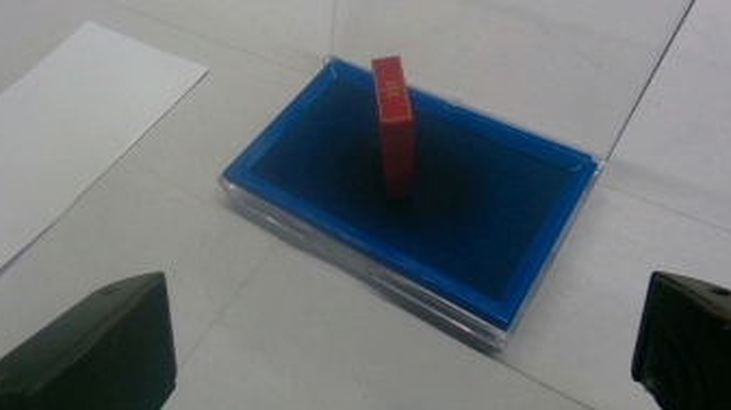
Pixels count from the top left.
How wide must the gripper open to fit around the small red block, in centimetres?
1.1cm.

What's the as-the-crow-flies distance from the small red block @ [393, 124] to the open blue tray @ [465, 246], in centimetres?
5.3cm.

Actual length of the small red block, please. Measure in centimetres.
5.1cm.

